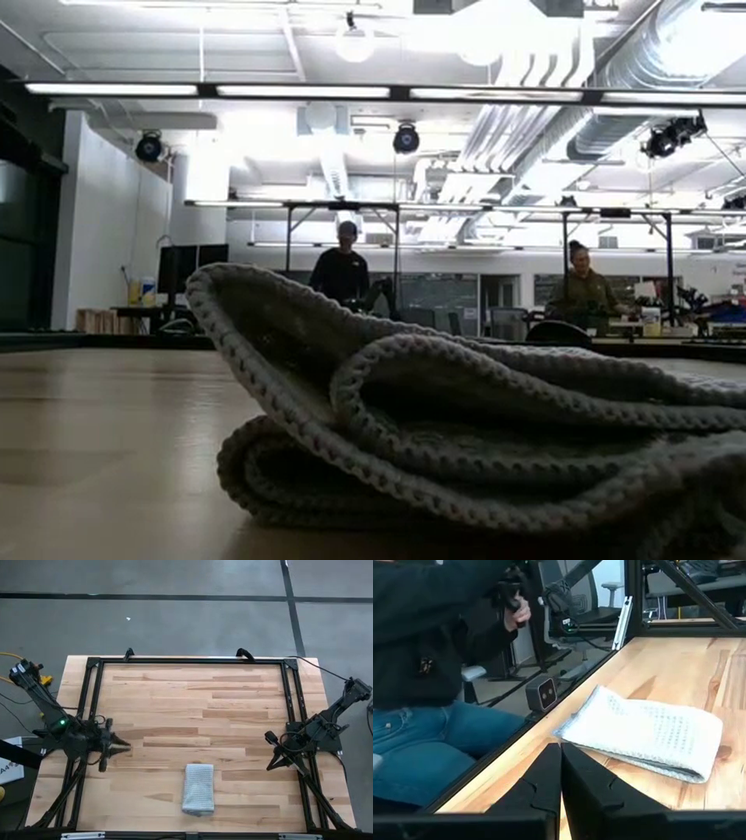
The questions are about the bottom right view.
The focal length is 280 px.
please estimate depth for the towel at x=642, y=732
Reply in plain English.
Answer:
The towel at x=642, y=732 appears at a camera distance of 13.3 inches.
